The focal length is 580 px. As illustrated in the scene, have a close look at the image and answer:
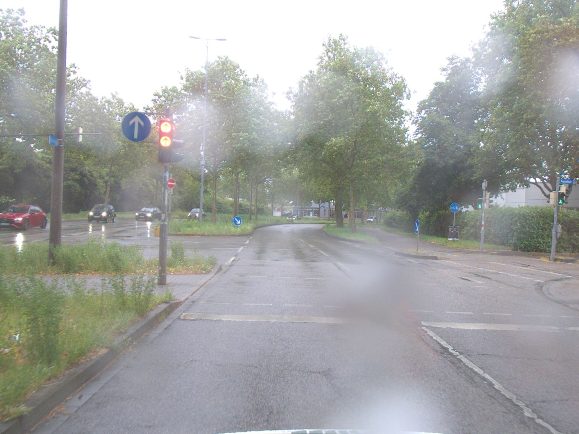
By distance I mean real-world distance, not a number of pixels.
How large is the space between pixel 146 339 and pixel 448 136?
4236 cm

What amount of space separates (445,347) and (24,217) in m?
33.0

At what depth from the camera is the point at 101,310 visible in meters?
7.78

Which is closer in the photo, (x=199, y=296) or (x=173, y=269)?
(x=199, y=296)

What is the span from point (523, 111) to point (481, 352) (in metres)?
31.9

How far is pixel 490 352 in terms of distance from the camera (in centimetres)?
698

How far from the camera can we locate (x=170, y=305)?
29.2 ft

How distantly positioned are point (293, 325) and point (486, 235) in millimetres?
33818

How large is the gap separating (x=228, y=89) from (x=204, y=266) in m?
30.3

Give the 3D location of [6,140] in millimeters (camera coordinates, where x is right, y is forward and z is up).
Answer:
(-20193, 42369, 5249)

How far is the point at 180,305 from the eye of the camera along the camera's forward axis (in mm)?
9466

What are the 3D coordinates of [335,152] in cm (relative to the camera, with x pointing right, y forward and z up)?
(382, 4854, 512)

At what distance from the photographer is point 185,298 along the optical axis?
33.5 ft

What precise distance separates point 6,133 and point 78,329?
125 ft

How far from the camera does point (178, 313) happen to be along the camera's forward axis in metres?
8.68

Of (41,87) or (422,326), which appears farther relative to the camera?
(41,87)

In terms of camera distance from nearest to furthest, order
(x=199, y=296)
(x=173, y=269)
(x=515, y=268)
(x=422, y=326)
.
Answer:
(x=422, y=326) < (x=199, y=296) < (x=173, y=269) < (x=515, y=268)

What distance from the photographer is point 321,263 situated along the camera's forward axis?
1869cm

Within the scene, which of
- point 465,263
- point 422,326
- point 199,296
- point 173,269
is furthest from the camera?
point 465,263

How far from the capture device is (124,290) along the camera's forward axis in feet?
26.1

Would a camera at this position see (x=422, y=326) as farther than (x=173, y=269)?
No

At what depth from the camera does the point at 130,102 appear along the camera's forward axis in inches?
2441

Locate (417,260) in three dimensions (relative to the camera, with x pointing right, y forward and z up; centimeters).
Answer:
(477, 2177, -156)
